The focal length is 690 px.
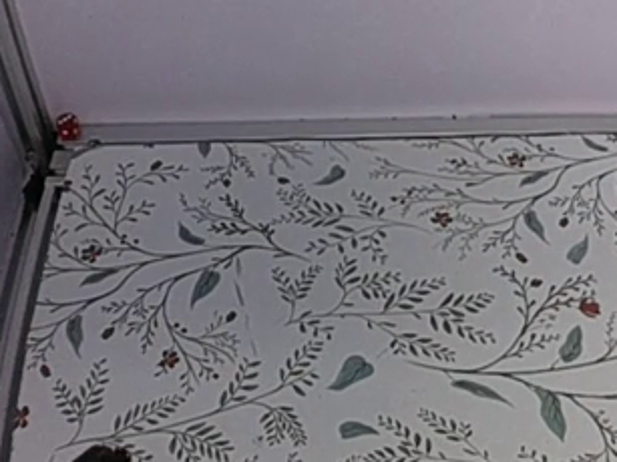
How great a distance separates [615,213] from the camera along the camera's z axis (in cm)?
50.4

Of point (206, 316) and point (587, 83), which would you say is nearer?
point (206, 316)

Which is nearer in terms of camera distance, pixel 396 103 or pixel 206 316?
pixel 206 316

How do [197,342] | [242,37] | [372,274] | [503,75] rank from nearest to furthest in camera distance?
1. [197,342]
2. [372,274]
3. [242,37]
4. [503,75]

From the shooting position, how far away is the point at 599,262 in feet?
1.565

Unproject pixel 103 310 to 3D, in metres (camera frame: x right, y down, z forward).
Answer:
(-0.142, 0.056, 0.460)

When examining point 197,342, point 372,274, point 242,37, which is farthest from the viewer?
point 242,37

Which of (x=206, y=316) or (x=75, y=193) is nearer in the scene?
(x=206, y=316)

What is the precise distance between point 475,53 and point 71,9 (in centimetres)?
32.9

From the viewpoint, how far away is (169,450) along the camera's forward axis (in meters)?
0.400

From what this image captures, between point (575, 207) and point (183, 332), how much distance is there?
310 millimetres

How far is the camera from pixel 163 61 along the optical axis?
53.8cm

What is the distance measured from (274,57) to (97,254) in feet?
0.680

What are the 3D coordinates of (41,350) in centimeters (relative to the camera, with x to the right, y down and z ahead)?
(-18.2, 8.3, 44.1)

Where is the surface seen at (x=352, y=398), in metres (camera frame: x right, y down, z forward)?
(0.026, 0.105, 0.420)

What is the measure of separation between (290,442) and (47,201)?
277 mm

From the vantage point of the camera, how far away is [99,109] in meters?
0.577

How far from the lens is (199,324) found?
0.455 metres

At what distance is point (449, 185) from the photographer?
0.527 metres

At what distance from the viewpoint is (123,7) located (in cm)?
49.5

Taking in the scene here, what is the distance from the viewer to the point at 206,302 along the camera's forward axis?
46.5 centimetres

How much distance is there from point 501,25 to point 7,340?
17.75 inches

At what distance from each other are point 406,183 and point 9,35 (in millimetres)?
336
